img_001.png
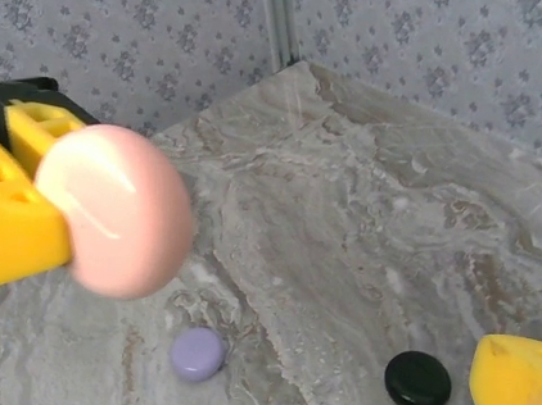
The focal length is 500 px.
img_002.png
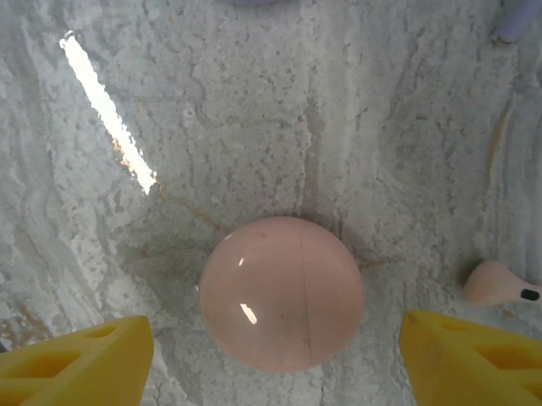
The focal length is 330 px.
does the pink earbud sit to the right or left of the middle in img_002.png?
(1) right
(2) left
(1) right

